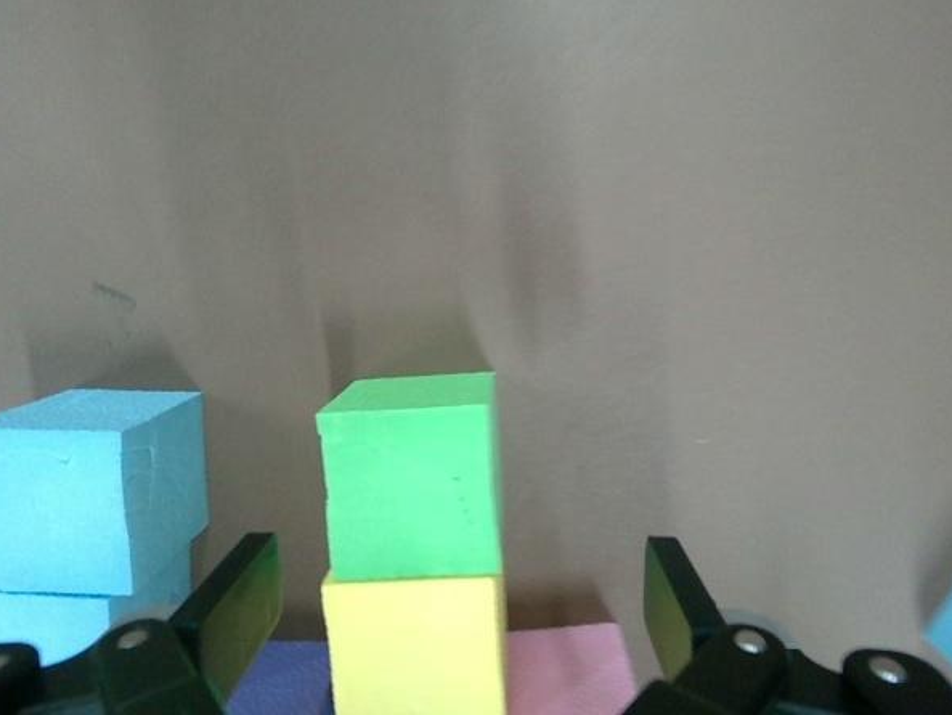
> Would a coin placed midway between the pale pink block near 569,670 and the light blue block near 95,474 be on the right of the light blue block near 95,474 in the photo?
yes
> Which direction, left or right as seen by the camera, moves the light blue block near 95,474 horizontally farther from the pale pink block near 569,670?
left
